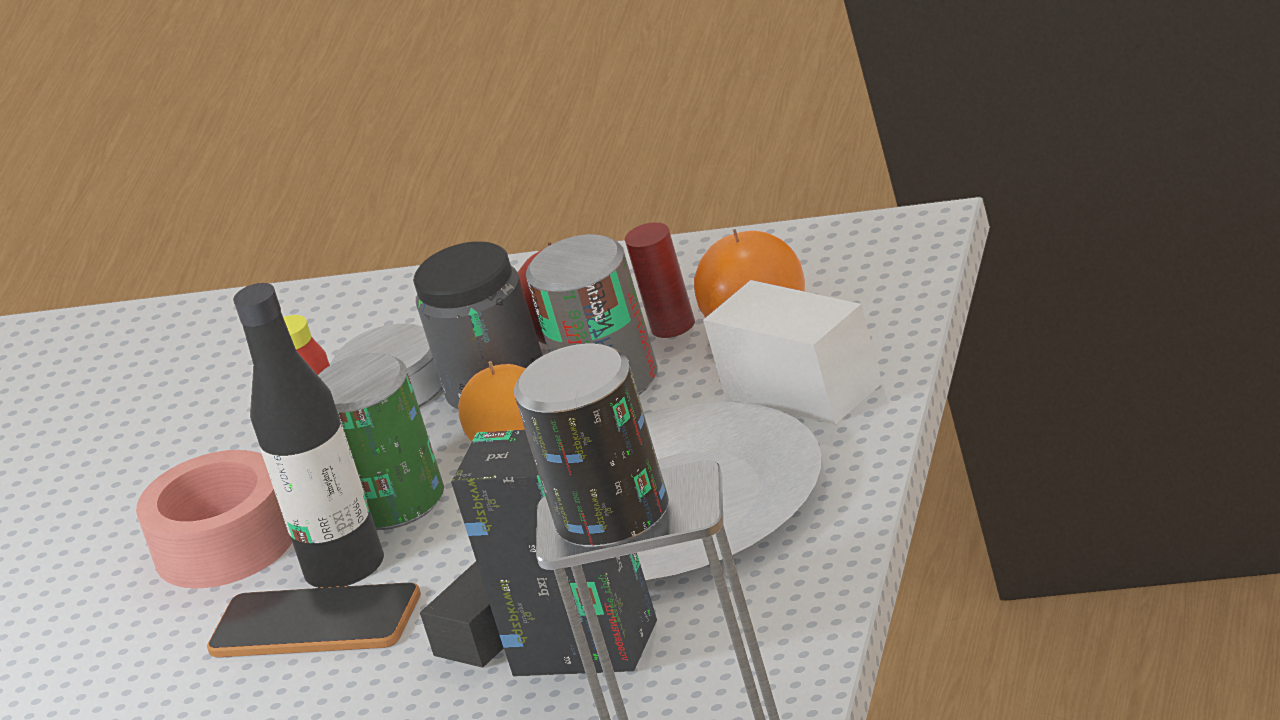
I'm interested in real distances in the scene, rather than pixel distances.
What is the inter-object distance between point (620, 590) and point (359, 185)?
99.48 inches

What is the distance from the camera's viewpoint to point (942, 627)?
511.9cm

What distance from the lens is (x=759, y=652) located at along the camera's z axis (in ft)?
11.608

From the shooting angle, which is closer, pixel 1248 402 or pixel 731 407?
pixel 731 407

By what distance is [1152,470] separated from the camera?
5.015m

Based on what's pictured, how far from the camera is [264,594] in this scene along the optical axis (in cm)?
389.0

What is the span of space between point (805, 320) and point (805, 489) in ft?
0.490

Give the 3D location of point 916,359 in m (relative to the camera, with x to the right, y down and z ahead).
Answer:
(0.201, 0.000, 3.957)

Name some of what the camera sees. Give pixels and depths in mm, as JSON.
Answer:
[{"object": "can", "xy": [386, 437], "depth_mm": 3898}, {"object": "bottle", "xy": [306, 451], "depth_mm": 3830}]

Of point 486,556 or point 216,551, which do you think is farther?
point 216,551

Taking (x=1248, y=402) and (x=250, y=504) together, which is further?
(x=1248, y=402)

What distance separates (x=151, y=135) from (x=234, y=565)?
2.533m

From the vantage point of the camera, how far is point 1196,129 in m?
4.809

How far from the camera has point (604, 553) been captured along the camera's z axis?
341.4cm

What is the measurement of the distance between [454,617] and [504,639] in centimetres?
4.7

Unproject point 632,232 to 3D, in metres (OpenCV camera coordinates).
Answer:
(-0.006, -0.095, 4.054)

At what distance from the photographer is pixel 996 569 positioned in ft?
16.759

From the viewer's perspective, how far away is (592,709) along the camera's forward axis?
367.5 cm
